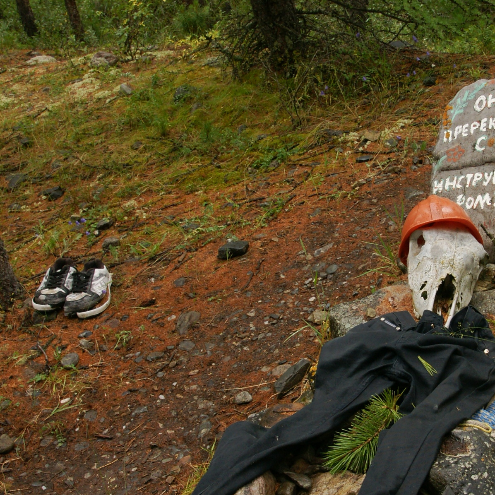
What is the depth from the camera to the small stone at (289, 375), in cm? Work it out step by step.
Edge pixels: (275, 393), (309, 359)
True size parallel to the image plane ~ 26.1 cm
Size in the image = sqrt((309 - 275)**2 + (393 - 359)**2) = 48 px
Focal length ~ 750 px
Depth = focal length * true size / size in the image = 750 * 26.1 / 48 = 407.8 cm
